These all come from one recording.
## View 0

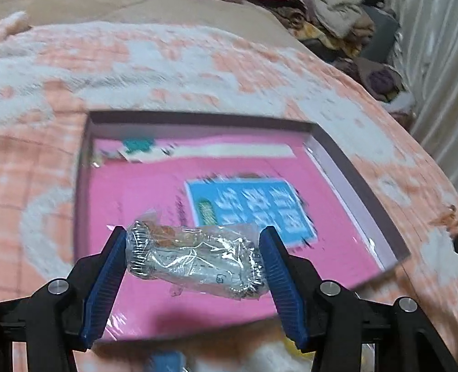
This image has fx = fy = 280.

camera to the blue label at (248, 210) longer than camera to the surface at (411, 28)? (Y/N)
N
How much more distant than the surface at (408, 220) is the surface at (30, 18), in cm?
18.8 cm.
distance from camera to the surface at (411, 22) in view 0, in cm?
About 134.1 cm.
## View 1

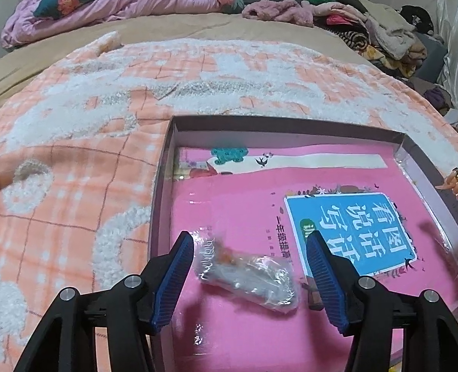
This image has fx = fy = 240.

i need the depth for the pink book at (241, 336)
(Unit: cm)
That's 12.3 cm.
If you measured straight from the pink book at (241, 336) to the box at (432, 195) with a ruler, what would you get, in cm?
Close to 26.7 cm.
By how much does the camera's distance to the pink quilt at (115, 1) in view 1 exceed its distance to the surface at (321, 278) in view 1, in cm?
75.5 cm farther.
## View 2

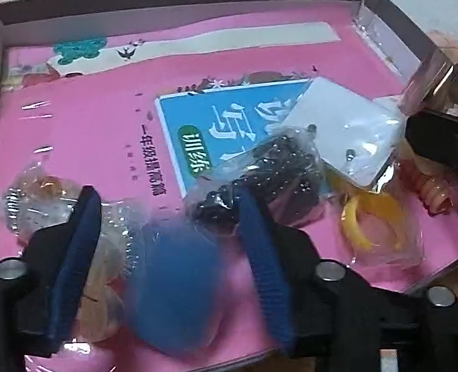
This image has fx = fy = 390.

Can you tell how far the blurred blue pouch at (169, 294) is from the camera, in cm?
The camera is 13.4 cm from the blurred blue pouch at (169, 294).
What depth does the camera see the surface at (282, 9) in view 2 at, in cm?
The depth is 28.0 cm.
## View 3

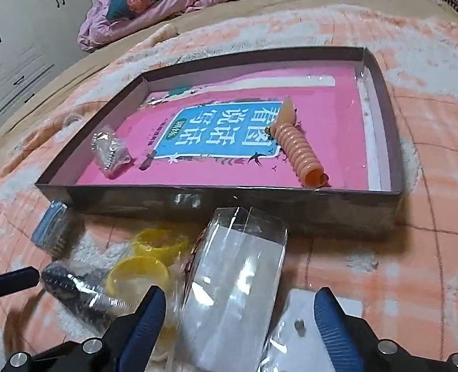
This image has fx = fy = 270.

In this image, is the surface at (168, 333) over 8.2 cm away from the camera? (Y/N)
Y
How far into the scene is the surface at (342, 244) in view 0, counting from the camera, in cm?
28.3 cm, roughly.
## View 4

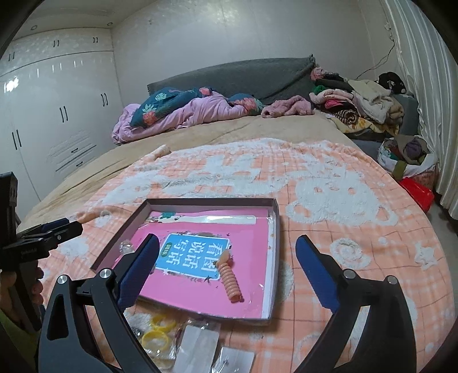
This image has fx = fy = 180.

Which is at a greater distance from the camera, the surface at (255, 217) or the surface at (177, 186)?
Probably the surface at (177, 186).
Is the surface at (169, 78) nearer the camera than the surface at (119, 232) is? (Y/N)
N
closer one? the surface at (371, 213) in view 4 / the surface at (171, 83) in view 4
The surface at (371, 213) in view 4 is closer.
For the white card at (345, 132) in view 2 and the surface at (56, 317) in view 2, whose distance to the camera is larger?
The white card at (345, 132) in view 2 lies farther out.
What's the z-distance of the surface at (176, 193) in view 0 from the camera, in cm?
26.2 cm or so.
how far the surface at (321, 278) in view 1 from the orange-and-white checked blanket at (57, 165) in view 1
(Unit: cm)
Around 24.1 cm.
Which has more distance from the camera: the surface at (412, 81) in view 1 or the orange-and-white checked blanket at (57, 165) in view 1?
The surface at (412, 81) in view 1, it's more distant.
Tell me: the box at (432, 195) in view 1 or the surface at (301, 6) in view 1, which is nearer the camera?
It's the box at (432, 195) in view 1.
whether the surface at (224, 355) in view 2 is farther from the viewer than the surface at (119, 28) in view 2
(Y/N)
N
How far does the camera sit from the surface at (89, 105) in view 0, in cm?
31.7 cm.
